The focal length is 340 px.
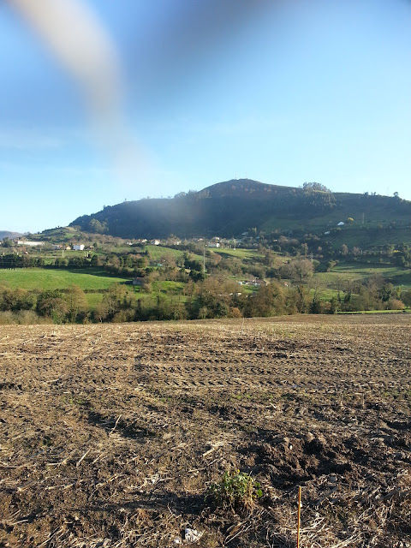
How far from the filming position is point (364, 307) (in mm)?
47156

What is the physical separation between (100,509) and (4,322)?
3051 cm

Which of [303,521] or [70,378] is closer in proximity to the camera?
[303,521]

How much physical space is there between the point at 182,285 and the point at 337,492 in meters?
43.6

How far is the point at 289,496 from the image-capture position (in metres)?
4.18

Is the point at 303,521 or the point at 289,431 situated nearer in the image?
the point at 303,521

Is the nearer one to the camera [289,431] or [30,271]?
[289,431]

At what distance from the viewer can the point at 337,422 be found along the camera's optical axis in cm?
639

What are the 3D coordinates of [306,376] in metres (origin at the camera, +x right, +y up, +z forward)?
(2.96, -3.01, 9.91)

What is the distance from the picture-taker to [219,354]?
1273 cm

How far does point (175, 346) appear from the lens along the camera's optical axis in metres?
14.1

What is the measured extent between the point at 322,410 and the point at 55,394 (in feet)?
19.5

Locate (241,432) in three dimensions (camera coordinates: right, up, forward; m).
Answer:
(0.63, -2.76, 5.86)

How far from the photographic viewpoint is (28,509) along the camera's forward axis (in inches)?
152

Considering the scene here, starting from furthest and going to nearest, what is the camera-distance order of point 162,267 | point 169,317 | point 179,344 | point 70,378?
point 162,267 → point 169,317 → point 179,344 → point 70,378

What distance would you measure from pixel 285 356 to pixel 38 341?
9972 millimetres

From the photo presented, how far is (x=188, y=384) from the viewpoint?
877cm

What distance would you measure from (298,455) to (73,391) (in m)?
5.37

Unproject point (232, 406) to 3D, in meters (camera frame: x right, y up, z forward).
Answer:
(0.57, -2.77, 7.07)

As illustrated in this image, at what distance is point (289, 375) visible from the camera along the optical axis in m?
10.0

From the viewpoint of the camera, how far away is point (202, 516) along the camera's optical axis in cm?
377

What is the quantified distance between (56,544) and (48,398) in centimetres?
461

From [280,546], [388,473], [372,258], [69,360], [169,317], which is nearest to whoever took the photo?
[280,546]
